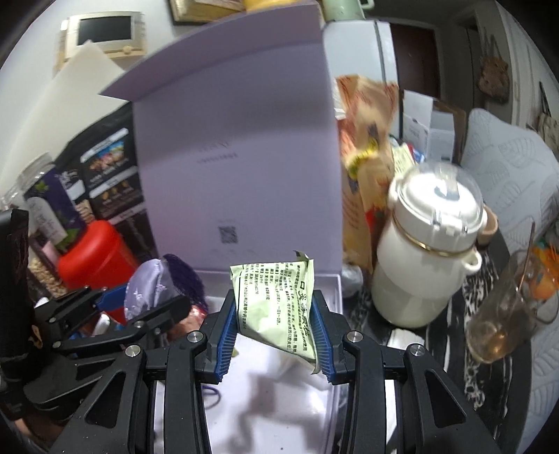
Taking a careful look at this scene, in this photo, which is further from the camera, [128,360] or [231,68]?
[231,68]

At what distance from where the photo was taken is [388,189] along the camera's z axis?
16.3cm

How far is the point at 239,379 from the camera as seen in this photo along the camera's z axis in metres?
0.190

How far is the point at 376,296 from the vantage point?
203 millimetres

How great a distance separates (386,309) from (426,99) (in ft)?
1.767

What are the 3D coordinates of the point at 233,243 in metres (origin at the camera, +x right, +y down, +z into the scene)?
(-0.043, 0.005, 0.217)

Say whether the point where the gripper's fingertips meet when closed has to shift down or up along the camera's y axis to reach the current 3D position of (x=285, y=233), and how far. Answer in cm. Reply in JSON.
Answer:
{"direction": "up", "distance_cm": 4.1}

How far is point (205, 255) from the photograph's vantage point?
0.231 meters

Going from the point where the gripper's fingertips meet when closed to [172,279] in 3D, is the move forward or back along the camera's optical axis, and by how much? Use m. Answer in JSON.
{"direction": "forward", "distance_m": 0.019}

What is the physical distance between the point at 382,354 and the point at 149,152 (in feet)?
0.885

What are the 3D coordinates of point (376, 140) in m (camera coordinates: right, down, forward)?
(0.077, -0.074, 0.139)

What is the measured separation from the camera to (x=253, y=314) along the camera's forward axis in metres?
0.102

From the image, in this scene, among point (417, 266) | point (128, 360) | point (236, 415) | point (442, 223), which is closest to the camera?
point (128, 360)

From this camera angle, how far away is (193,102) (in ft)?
0.556

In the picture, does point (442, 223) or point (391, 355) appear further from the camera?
point (442, 223)

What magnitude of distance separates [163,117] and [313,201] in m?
0.181

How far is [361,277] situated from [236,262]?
0.134 metres

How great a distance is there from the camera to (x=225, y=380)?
0.620 ft

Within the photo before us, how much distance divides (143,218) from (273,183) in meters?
0.186

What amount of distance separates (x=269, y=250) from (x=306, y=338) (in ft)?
0.401

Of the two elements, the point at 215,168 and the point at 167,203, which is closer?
the point at 215,168

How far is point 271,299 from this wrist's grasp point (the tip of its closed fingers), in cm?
2.1

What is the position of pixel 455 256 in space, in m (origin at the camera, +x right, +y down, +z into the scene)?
(0.133, 0.014, 0.117)

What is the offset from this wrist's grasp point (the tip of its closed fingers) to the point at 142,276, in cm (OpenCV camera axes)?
(-10.0, -0.9, 0.7)

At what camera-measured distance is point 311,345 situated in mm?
92

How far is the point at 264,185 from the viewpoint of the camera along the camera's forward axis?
0.612ft

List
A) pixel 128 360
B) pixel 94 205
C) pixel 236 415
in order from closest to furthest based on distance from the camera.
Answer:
pixel 128 360 → pixel 236 415 → pixel 94 205
